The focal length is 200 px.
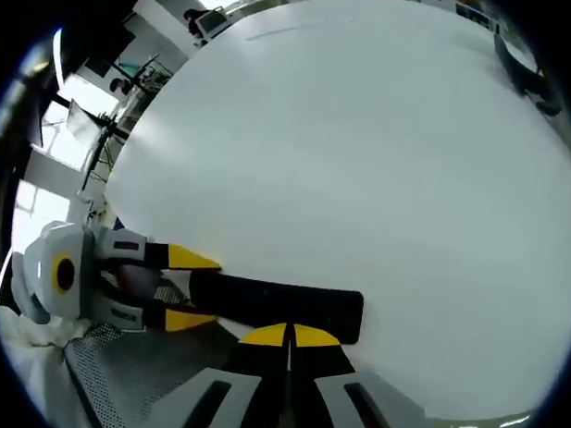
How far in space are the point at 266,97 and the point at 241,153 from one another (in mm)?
96

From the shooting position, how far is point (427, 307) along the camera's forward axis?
0.099m

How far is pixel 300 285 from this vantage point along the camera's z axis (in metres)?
0.142

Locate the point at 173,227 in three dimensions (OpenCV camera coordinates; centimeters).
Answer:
(-14.6, 1.6, 22.5)

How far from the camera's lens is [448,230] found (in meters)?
0.108

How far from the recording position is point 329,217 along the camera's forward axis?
5.87 inches

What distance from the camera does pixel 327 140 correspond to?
0.172 meters

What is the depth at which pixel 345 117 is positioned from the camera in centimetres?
17.3

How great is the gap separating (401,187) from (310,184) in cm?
7.6

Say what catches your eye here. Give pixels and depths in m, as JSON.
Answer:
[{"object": "remote", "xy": [277, 302], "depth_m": 0.129}]

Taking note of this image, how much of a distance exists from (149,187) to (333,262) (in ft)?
1.108

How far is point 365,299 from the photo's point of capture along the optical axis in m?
0.120

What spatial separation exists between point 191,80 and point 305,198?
0.543 meters

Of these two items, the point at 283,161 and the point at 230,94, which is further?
the point at 230,94

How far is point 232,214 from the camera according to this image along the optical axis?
188 millimetres

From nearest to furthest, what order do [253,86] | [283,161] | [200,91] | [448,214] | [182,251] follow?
[448,214], [182,251], [283,161], [253,86], [200,91]

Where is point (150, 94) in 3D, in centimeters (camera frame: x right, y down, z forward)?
(-131.4, -121.3, 130.7)

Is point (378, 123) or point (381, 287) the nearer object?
point (381, 287)
